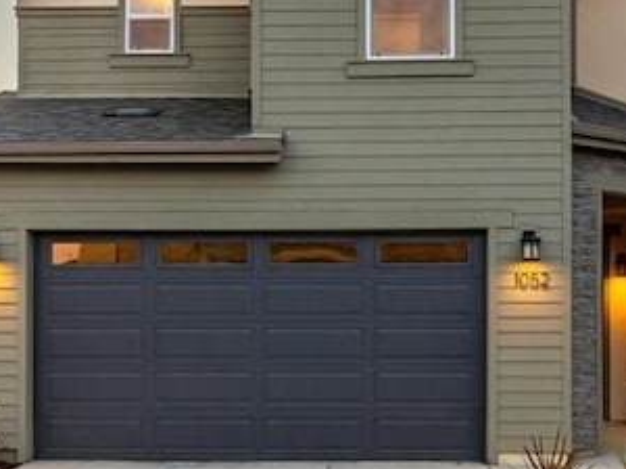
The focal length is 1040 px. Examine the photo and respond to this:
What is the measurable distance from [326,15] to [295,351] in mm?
3437

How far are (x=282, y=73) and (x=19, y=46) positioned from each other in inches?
146

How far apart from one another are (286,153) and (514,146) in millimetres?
2276

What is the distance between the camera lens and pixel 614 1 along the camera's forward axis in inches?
486

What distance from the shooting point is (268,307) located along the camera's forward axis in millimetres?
10584

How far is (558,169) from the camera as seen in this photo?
10.5 meters

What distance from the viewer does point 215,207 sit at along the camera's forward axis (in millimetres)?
10490

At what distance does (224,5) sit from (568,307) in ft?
17.1

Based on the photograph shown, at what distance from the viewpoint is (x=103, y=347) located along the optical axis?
10610mm

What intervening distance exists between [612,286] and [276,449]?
5.32 metres

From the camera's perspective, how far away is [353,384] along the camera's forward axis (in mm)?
10545

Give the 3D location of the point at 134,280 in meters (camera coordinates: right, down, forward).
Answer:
(-1.84, 0.47, 10.62)

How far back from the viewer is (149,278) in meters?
10.6

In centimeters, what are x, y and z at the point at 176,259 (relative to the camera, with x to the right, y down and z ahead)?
(-141, 26, 1062)

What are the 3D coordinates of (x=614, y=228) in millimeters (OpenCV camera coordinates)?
(3841, -88, 13503)

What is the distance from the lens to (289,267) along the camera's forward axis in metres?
10.6

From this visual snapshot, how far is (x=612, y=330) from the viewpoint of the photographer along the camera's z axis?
13.3 m

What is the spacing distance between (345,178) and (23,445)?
4.23 m
